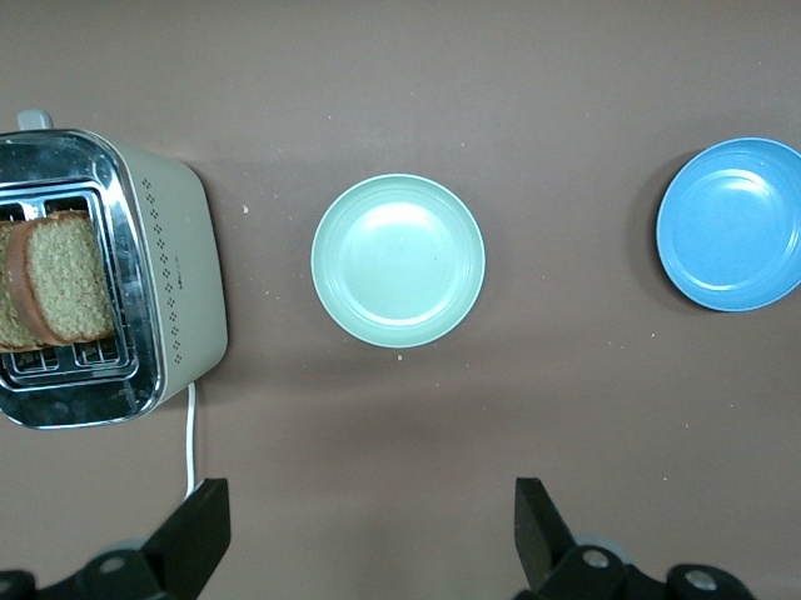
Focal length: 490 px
Along the approach vector, what's the offset from the TCP to the bread at (54, 268)?
roughly 21.6 cm
Along the approach vector, what's the offset from the TCP to the toaster at (143, 199)?
roughly 26.0 cm
How far above or below the gripper's pointing line does the toaster at (143, 199) sit in the in-hand camera?
13.1 cm up
The gripper needs to line up with the bread at (54, 268); what side-to-side move does that take?
26.2 cm left
Left or right of the claw is the toaster at (143, 199)?
left
